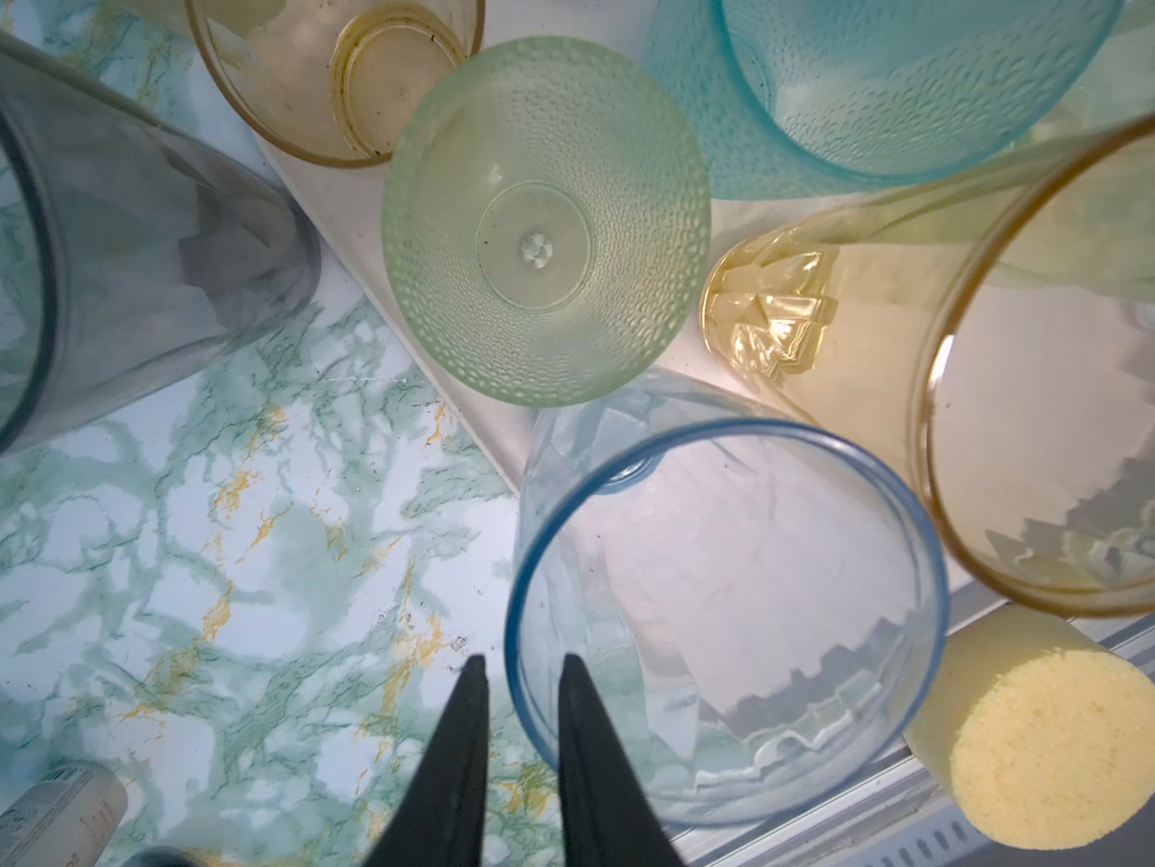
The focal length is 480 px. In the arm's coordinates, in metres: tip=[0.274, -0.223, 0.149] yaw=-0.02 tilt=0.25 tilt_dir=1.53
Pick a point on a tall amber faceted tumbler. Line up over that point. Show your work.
Tall amber faceted tumbler: at (960, 275)
Where the gripper would land: (516, 682)
Error right in the picture ≈ 0.071 m
Error up in the picture ≈ 0.072 m
Picture right, in the arm's axes = (cos(yaw), sin(yaw)) = (cos(-0.02), sin(-0.02)) = (1.000, -0.020)
Picture up, in the arm's axes = (-sin(yaw), cos(yaw)) = (0.020, 1.000)
Move = error right · picture right + error up · picture up = 0.071 · (1.000, -0.020) + 0.072 · (0.020, 1.000) = (0.072, 0.071) m
Goal = tip + move = (0.274, -0.223) + (0.072, 0.071) = (0.346, -0.152) m
Length of the move = √(0.072² + 0.071²) = 0.101 m
Lined up to begin with (within 0.02 m)? 0.101 ≥ 0.02, so no
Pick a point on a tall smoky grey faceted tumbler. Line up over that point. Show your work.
Tall smoky grey faceted tumbler: at (137, 230)
Where the gripper would land: (516, 682)
Error right in the picture ≈ -0.075 m
Error up in the picture ≈ 0.081 m
Picture right, in the arm's axes = (cos(yaw), sin(yaw)) = (cos(-0.02), sin(-0.02)) = (1.000, -0.020)
Picture up, in the arm's axes = (-sin(yaw), cos(yaw)) = (0.020, 1.000)
Move = error right · picture right + error up · picture up = -0.075 · (1.000, -0.020) + 0.081 · (0.020, 1.000) = (-0.073, 0.083) m
Goal = tip + move = (0.274, -0.223) + (-0.073, 0.083) = (0.201, -0.140) m
Length of the move = √((-0.073)² + 0.083²) = 0.111 m
Lined up to begin with (within 0.02 m)? 0.111 ≥ 0.02, so no
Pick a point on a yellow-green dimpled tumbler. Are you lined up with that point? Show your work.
Yellow-green dimpled tumbler: at (546, 227)
Where the gripper would land: (516, 682)
Error right in the picture ≈ 0.007 m
Error up in the picture ≈ 0.083 m
Picture right, in the arm's axes = (cos(yaw), sin(yaw)) = (cos(-0.02), sin(-0.02)) = (1.000, -0.020)
Picture up, in the arm's axes = (-sin(yaw), cos(yaw)) = (0.020, 1.000)
Move = error right · picture right + error up · picture up = 0.007 · (1.000, -0.020) + 0.083 · (0.020, 1.000) = (0.009, 0.083) m
Goal = tip + move = (0.274, -0.223) + (0.009, 0.083) = (0.283, -0.140) m
Length of the move = √(0.009² + 0.083²) = 0.083 m
Lined up (within 0.02 m)? 0.083 ≥ 0.02, so no
